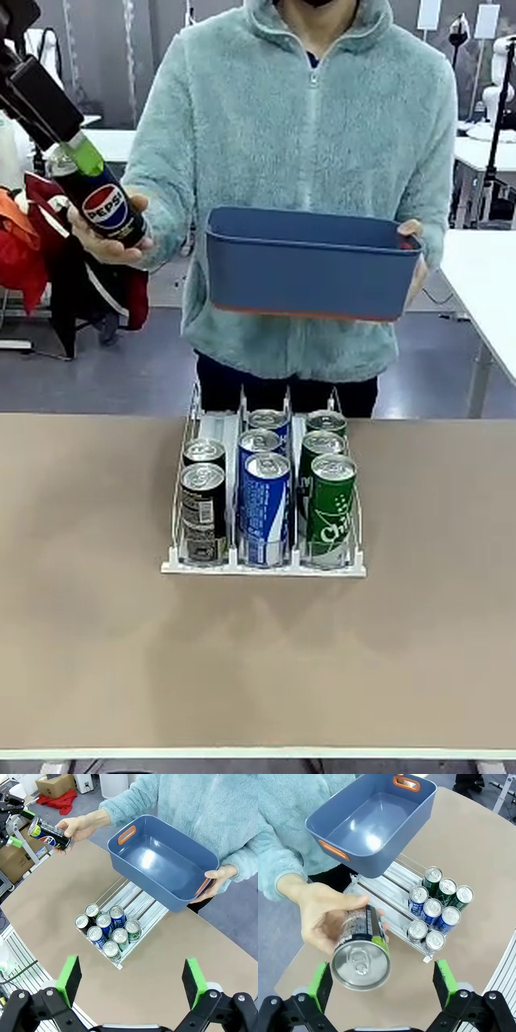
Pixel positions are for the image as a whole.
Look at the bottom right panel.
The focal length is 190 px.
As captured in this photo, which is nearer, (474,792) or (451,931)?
(451,931)

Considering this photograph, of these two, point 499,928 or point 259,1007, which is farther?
point 259,1007

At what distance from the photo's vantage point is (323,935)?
0.253 metres

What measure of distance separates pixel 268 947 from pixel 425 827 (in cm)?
165.1

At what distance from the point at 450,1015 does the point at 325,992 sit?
84 mm

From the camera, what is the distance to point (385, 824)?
46.3cm

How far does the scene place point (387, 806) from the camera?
19.11 inches

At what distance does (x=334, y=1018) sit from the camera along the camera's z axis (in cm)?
54.9

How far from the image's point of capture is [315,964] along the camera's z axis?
0.613 meters

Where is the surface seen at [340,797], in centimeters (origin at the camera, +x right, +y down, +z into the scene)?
(-11.3, -26.0, 41.8)

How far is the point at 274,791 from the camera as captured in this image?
37.3cm

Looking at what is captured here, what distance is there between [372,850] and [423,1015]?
51.1cm

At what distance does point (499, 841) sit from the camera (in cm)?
71.7

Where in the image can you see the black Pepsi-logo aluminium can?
[361,956]

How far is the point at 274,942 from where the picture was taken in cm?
155.3

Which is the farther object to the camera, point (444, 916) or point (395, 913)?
point (395, 913)

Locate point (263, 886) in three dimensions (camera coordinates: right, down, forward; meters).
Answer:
(-0.236, -0.032, 0.318)

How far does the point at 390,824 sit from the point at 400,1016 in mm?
565
